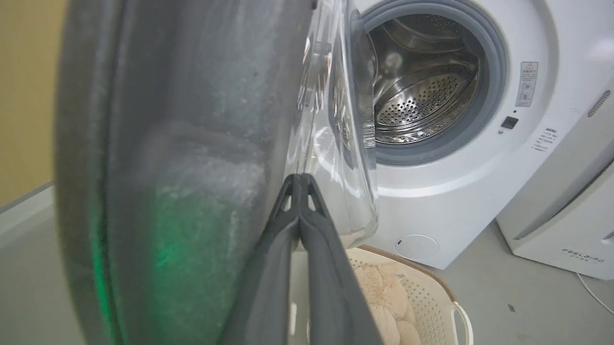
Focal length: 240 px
Prompt: Which of these is closer to the viewer: pixel (535, 246) or pixel (440, 210)?
Response: pixel (440, 210)

Prompt: Depth to pixel (412, 302), please. In cm, please. Just the number.
Response: 55.4

Prompt: Looking at this photo, what's the depth of pixel (515, 240) in cm? Just the number.
Response: 79.8

Prompt: How far is pixel (429, 184) from pixel (535, 246) in cm? Just the number.
Response: 56.3

Prompt: Distance, pixel (412, 302) to pixel (515, 240) in cm? Just the number.
Response: 55.3

Prompt: Along the viewing direction, how far away is pixel (515, 301) in cm? Just the number.
Response: 66.5

